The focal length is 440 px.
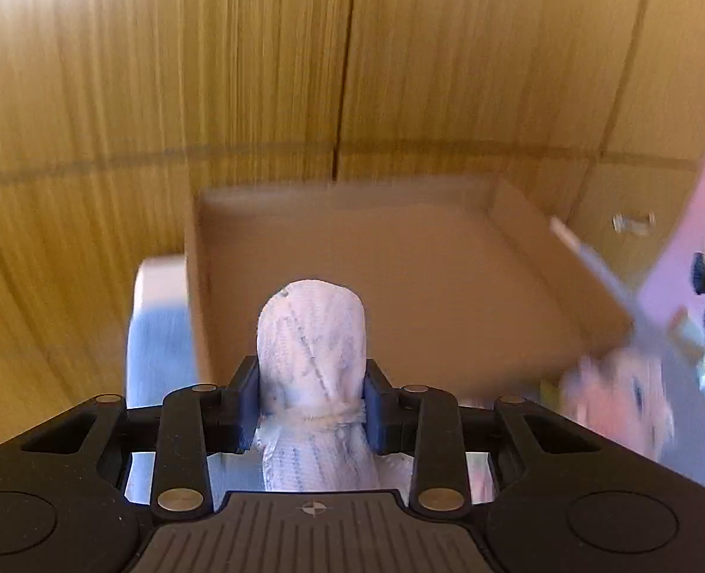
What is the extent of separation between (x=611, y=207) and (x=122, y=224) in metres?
0.61

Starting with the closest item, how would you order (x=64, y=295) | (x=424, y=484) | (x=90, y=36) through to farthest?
1. (x=424, y=484)
2. (x=90, y=36)
3. (x=64, y=295)

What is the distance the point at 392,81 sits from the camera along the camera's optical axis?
370 mm

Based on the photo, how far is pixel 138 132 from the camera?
0.974 ft

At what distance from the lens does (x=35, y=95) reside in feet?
0.77

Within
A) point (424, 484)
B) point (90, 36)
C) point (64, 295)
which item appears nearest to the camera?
point (424, 484)

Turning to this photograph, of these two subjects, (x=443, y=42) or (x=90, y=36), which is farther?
(x=443, y=42)

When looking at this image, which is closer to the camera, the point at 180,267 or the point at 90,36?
the point at 90,36

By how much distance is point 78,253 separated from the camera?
1.098 ft

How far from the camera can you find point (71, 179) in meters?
0.29

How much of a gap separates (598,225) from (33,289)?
694mm

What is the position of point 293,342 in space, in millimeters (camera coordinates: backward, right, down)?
(-128, -17, 16)

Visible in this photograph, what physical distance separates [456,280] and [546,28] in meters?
0.26

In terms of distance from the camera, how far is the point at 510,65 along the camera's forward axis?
386mm

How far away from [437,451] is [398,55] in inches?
14.33

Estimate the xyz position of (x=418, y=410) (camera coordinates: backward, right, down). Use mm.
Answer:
(-103, 16, 30)

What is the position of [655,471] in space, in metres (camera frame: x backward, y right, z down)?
(-0.061, 0.054, 0.034)

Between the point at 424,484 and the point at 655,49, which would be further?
the point at 655,49

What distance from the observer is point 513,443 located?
0.254 feet

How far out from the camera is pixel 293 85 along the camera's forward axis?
1.090 ft

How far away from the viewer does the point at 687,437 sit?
25.4cm

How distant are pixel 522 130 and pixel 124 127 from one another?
38.7 cm

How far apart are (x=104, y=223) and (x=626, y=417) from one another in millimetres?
427
